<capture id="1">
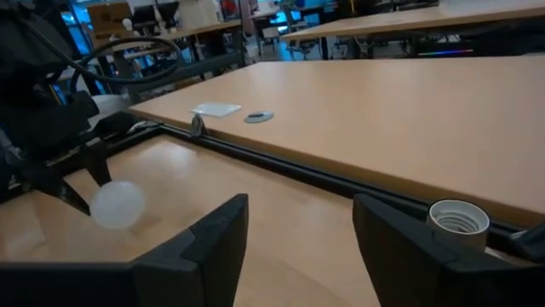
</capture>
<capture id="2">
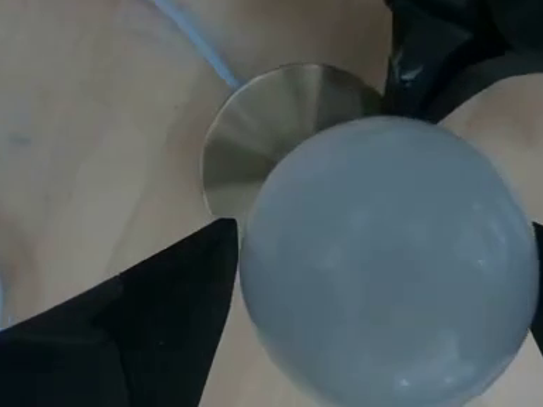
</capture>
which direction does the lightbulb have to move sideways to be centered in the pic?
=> left
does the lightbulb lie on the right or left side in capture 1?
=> left
